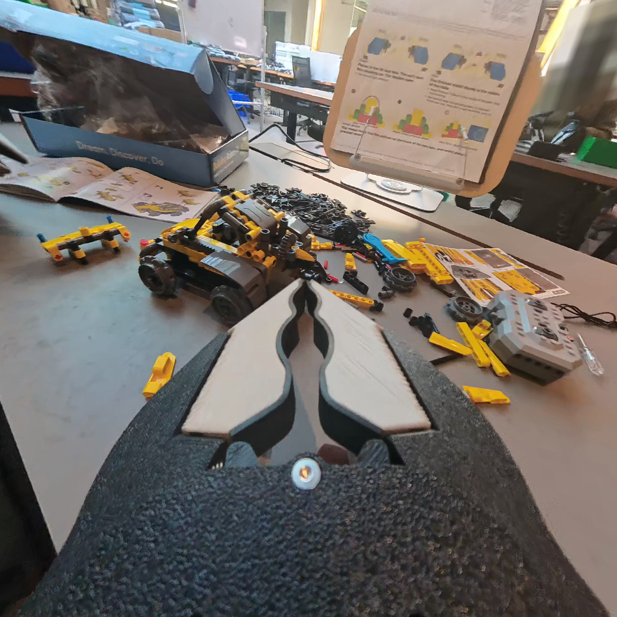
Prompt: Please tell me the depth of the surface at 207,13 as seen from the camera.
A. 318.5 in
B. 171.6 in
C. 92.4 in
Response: C.

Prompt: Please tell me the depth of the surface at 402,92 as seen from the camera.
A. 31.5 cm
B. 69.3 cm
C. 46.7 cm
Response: C.

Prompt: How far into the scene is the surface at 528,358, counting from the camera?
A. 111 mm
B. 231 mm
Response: B.

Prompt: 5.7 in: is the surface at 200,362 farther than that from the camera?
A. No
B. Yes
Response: A.

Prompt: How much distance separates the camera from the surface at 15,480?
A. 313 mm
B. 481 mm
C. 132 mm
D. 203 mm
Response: D.

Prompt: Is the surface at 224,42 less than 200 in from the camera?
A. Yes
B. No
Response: A.

